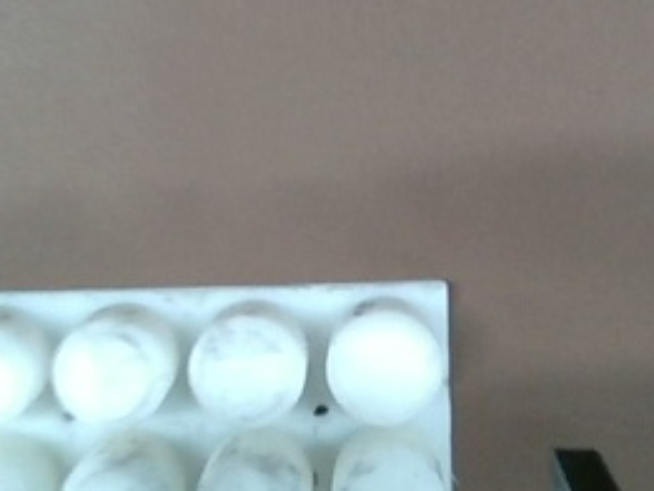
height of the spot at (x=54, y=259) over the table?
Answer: 0.0 inches
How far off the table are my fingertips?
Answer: 3.1 inches
